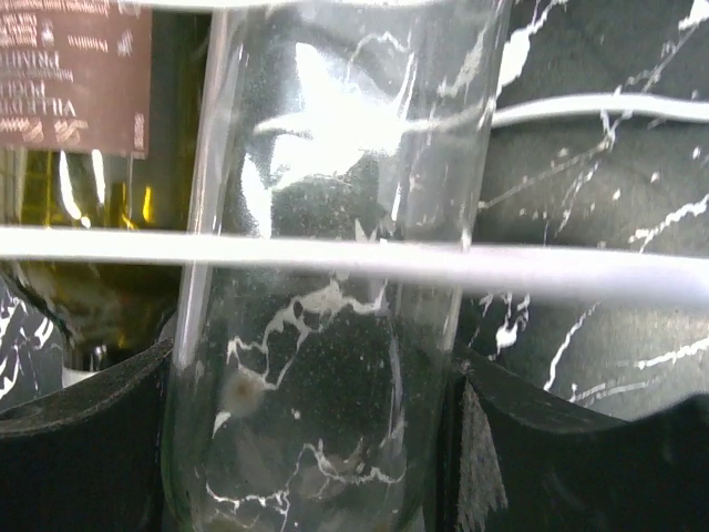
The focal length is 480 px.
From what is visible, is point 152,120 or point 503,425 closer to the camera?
point 503,425

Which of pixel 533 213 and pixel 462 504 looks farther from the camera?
pixel 533 213

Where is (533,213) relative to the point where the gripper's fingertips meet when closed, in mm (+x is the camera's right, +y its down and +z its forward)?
(68, -35, 1)

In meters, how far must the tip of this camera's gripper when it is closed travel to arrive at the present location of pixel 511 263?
0.065

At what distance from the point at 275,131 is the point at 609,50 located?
0.104 metres

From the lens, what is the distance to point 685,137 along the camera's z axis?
13.5 centimetres

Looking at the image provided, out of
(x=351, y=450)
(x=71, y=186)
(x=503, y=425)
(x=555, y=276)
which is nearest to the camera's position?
(x=503, y=425)

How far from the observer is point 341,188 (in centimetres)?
10.3

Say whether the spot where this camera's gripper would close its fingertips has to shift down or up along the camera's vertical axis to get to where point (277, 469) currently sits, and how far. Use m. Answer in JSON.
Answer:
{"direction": "down", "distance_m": 0.024}

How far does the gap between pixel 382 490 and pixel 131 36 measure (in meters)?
0.128

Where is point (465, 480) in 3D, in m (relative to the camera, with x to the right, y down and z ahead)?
(0.018, 0.035, 0.078)

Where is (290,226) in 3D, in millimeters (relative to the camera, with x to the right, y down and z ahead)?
(-14, -8, 102)

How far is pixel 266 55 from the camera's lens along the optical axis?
0.102 metres

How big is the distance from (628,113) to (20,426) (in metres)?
0.159

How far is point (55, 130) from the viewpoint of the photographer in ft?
0.391

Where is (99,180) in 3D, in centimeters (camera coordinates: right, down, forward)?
(-6.8, -2.3, 12.6)

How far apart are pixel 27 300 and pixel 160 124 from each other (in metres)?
0.070

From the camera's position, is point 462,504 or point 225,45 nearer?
point 462,504

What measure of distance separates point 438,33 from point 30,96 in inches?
3.95

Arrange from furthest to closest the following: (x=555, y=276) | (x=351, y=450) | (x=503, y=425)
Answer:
(x=555, y=276)
(x=351, y=450)
(x=503, y=425)

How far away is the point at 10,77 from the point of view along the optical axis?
117mm

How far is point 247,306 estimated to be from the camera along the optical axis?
10.1 centimetres

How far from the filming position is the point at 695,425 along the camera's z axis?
34 mm

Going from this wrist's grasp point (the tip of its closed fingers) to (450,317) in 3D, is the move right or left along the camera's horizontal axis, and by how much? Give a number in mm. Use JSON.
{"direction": "right", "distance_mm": 35}

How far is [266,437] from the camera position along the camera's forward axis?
0.330ft

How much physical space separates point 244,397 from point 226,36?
0.078 metres

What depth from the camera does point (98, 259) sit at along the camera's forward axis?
0.435ft
